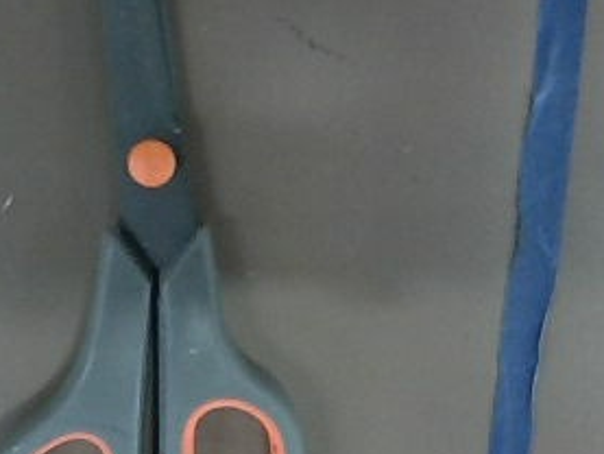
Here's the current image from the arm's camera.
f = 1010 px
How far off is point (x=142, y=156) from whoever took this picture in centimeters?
20.7 cm
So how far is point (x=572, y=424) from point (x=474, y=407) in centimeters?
2.3 cm
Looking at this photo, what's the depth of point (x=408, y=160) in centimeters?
22.0 cm
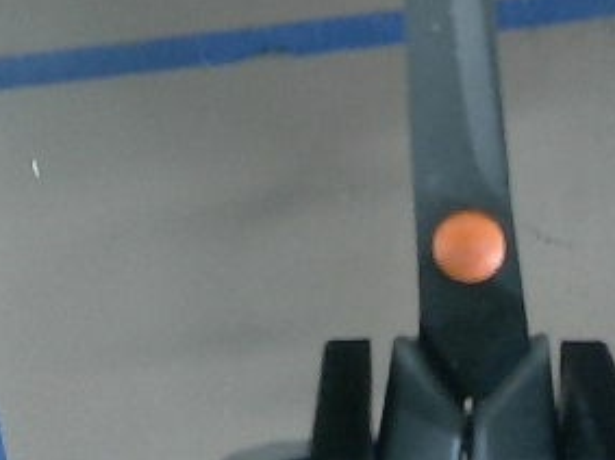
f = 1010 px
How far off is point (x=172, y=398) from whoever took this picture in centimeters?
33.3 cm
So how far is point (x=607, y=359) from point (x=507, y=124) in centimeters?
14.8 cm
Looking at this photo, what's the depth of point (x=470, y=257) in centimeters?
14.4 cm
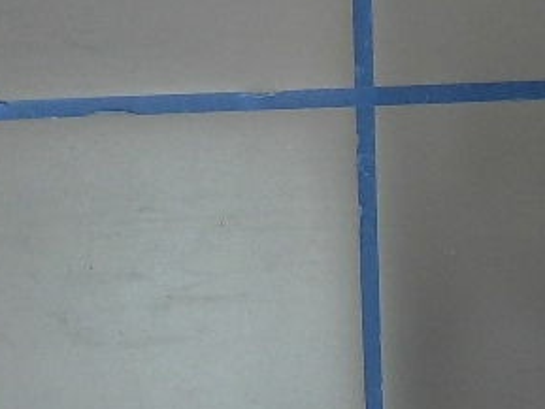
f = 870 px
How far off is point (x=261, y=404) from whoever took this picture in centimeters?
47.6 cm
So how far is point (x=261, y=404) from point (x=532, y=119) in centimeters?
21.1 cm
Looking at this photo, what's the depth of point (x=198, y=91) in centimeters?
46.7 cm
